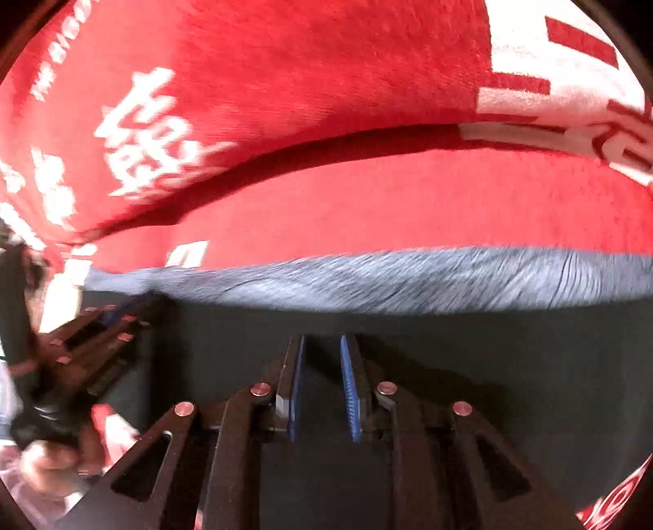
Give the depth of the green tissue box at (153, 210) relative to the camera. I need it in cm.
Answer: Not in the image
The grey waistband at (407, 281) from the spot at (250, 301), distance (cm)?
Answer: Approx. 9.1 cm
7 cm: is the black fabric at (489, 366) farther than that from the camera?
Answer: Yes
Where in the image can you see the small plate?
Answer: Not in the image
